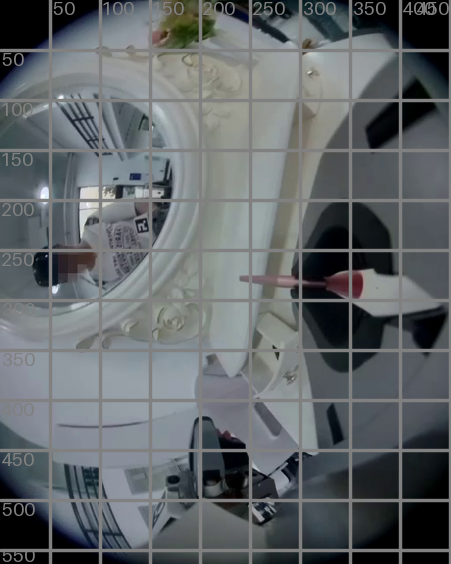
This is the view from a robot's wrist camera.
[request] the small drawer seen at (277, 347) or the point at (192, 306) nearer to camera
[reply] small drawer seen at (277, 347)
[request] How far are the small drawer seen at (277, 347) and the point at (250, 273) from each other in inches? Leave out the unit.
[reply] 4.6
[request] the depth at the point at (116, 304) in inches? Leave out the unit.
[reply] 7.5
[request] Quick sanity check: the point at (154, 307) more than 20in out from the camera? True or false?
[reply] False
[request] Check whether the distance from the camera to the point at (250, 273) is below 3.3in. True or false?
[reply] False
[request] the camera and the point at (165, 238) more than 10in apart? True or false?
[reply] False
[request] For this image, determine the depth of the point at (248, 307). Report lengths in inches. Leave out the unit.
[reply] 7.9
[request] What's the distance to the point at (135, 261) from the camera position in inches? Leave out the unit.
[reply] 8.5
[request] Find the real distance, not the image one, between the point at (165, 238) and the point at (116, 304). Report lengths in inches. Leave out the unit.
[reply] 5.7
